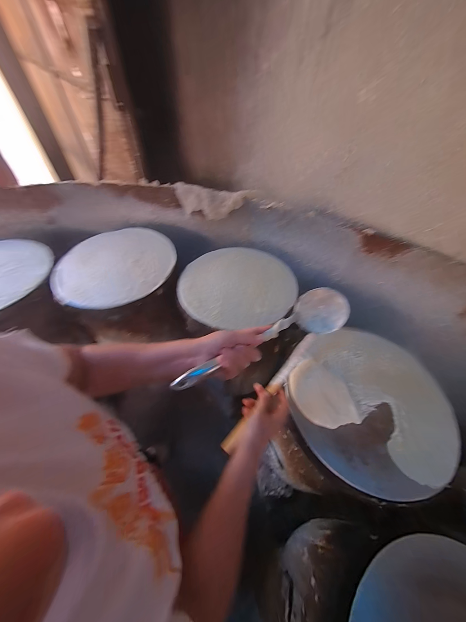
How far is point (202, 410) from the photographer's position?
1.073 meters

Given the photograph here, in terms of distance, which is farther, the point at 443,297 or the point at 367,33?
the point at 443,297

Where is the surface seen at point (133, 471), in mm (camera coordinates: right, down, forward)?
(-125, 202, 293)

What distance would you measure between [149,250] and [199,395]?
0.725m

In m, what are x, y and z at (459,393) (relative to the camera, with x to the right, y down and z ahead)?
(0.780, 0.282, 0.765)

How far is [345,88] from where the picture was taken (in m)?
0.615

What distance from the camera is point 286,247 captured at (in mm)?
893

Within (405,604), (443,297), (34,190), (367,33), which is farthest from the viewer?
(34,190)

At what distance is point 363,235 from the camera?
728 mm

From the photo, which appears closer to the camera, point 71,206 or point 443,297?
point 443,297

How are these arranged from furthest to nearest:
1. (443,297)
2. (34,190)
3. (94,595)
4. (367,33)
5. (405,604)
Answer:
(34,190) → (443,297) → (367,33) → (405,604) → (94,595)

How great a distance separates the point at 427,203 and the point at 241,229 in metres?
0.596

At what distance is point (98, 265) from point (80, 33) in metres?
0.822

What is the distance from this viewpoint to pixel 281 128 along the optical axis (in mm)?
802

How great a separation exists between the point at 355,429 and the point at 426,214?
635 mm

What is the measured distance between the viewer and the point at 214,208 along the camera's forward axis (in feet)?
2.786

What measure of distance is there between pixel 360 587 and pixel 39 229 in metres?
1.416

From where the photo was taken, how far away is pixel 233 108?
2.933 feet

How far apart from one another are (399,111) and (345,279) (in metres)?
0.492

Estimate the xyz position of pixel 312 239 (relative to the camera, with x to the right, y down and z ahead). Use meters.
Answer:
(0.296, -0.263, 0.825)

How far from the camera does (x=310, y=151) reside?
0.782m

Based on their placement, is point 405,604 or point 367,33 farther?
point 367,33

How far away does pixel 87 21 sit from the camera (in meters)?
0.701
